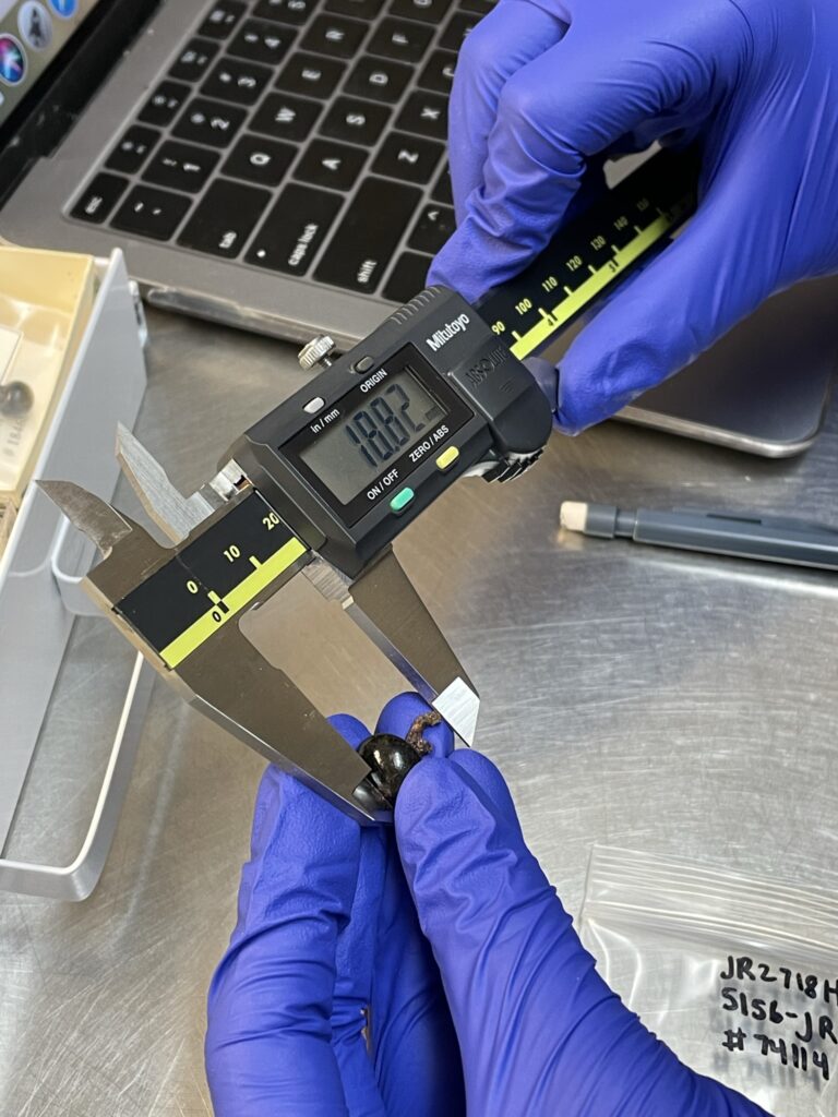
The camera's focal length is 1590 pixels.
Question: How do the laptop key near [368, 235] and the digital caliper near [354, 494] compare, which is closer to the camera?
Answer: Pretty sure it's the digital caliper.

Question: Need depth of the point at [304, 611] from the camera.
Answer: The camera is 15.9in from the point at [304, 611].

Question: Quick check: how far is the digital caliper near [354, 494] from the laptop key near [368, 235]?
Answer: ~5.1in

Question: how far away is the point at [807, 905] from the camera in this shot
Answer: Roughly 14.2in.

